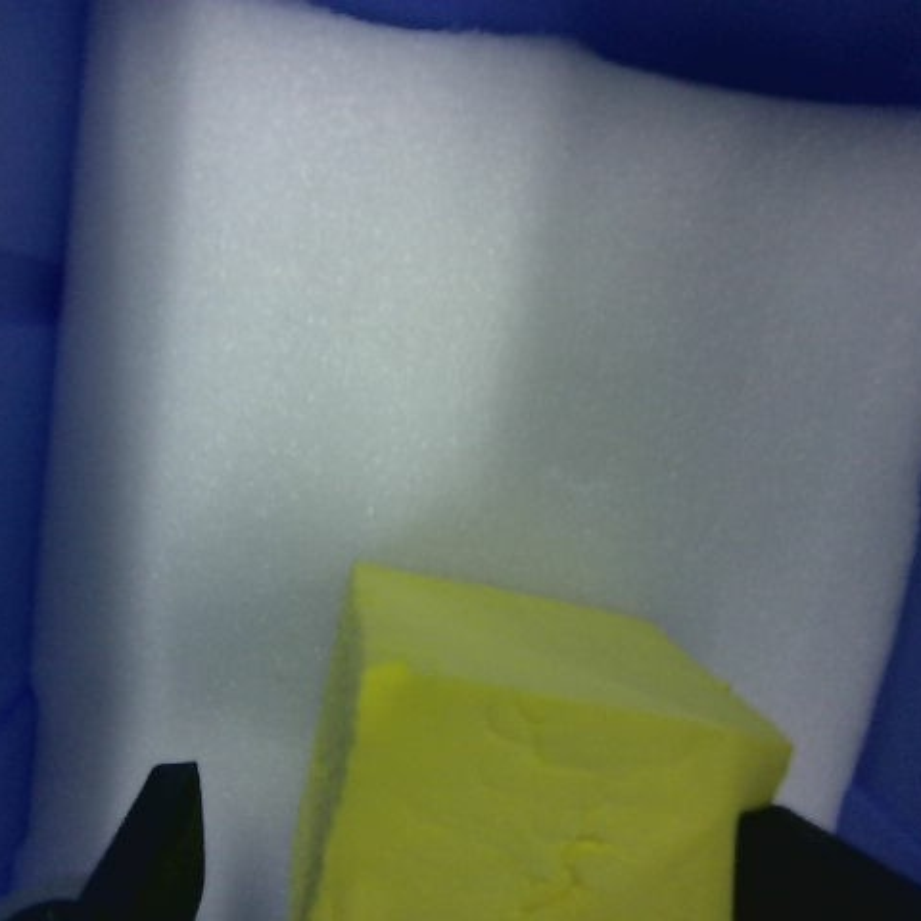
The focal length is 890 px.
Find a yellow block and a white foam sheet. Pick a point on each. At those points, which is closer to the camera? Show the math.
Yellow block: pixel (530, 758), depth ≈ 11.7 cm
White foam sheet: pixel (526, 315), depth ≈ 16.7 cm
Comparison: 11.7 < 16.7
Closer to the camera: yellow block
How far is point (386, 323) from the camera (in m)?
0.166
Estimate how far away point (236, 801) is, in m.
0.179
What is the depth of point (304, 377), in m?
0.167
